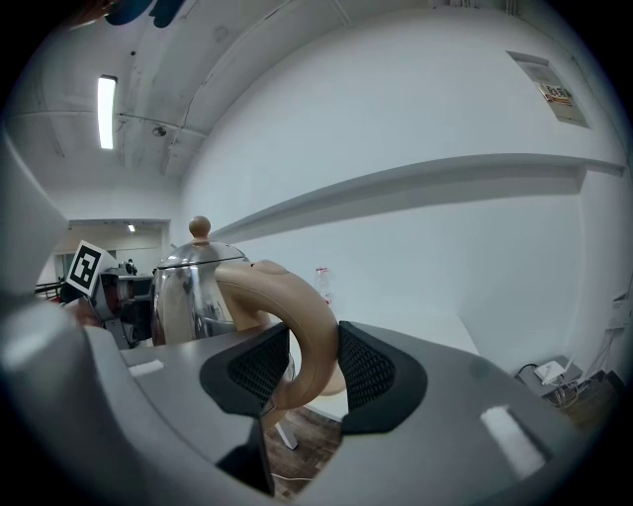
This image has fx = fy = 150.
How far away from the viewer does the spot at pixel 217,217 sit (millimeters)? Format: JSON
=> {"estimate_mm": 1346}
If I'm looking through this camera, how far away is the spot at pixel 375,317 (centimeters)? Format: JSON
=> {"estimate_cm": 75.9}
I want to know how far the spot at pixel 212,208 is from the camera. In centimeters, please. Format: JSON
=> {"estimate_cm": 140.8}
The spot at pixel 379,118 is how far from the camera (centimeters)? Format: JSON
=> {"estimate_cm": 52.5}
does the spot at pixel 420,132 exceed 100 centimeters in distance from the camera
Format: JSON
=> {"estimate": false}
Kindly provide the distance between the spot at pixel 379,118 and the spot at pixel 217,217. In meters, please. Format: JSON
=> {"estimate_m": 1.569}
